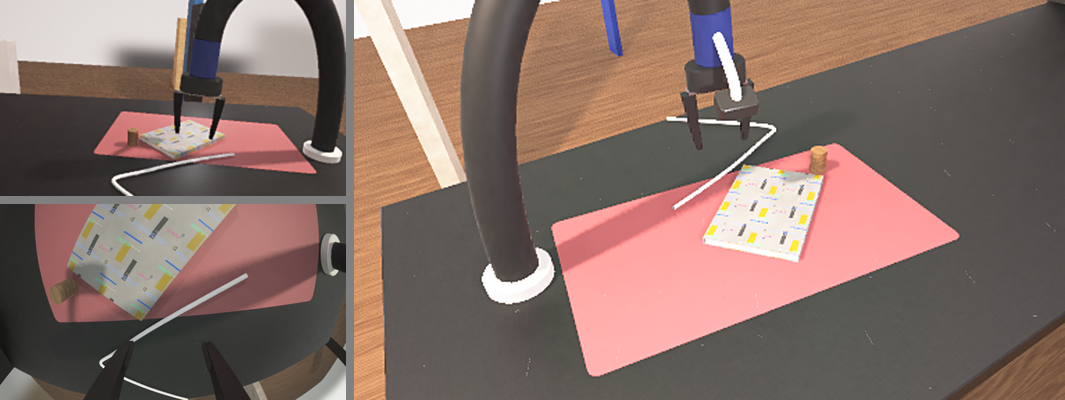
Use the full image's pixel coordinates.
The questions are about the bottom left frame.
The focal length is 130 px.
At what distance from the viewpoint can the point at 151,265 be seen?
0.150m

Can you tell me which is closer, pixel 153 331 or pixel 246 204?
pixel 246 204

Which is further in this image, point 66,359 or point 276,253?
point 66,359

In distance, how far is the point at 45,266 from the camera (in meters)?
0.157

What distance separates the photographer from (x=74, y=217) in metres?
0.131

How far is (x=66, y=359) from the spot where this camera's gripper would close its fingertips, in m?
0.310

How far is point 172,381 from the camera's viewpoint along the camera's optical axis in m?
0.253

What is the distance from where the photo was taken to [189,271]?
164 millimetres

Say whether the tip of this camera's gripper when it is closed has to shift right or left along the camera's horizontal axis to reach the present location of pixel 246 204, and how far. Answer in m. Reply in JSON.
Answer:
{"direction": "right", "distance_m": 0.100}

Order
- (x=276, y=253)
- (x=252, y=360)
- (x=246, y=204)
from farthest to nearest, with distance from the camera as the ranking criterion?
(x=252, y=360)
(x=276, y=253)
(x=246, y=204)

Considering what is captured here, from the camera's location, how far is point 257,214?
0.129 metres

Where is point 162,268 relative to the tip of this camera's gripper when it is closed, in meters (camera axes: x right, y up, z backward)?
(-0.008, 0.080, -0.023)

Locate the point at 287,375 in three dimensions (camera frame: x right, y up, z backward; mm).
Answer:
(1799, -1145, -1351)

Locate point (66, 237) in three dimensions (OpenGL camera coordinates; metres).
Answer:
(-0.160, 0.097, -0.141)

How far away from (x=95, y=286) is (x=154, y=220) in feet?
0.368

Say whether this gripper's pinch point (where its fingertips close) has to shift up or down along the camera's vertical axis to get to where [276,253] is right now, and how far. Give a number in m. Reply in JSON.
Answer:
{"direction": "up", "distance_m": 0.114}

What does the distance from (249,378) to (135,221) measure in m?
0.384

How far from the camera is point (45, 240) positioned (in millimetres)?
139

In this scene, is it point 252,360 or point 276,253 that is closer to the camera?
point 276,253

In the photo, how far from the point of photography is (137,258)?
0.147 meters

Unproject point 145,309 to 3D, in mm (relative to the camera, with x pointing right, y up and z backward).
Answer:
(-36, -10, -172)

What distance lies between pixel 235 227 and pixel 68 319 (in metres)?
0.307

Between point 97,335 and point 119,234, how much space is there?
6.70 inches

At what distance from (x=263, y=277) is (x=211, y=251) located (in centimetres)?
8.9

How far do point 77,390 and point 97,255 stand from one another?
0.473m

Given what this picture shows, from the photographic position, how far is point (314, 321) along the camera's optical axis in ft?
0.645

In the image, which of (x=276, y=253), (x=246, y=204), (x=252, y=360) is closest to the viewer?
(x=246, y=204)
